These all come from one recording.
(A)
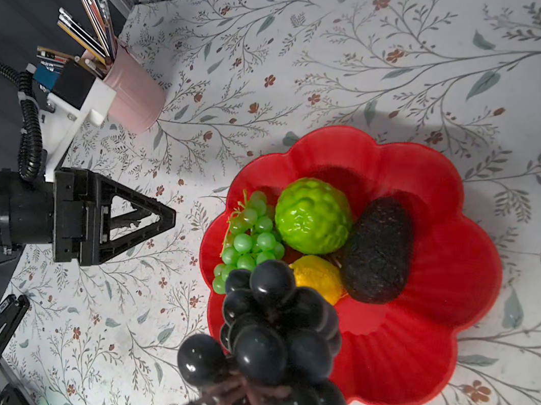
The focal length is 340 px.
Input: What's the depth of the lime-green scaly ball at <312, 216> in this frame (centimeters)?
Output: 33.1
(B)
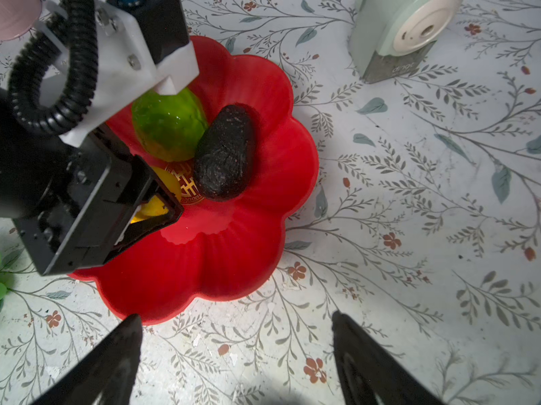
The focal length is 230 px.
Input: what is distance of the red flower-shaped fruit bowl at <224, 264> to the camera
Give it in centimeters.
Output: 19.8
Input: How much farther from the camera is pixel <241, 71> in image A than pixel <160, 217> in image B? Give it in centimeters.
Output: 34.3
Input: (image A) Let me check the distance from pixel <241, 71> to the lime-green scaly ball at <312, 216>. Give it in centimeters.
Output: 28.1
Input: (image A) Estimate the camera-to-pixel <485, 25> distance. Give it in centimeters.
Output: 41.4
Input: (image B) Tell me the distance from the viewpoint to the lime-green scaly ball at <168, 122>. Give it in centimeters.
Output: 18.6
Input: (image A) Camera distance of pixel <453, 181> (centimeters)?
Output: 32.4
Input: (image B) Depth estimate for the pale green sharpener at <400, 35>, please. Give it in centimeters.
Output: 20.7
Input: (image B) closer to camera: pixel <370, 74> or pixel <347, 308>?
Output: pixel <347, 308>
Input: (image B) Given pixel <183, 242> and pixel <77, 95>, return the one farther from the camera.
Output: pixel <183, 242>
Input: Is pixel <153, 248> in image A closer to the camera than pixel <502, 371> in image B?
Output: No
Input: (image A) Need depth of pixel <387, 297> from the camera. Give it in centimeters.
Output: 31.5
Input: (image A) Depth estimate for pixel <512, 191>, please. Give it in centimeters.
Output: 35.4
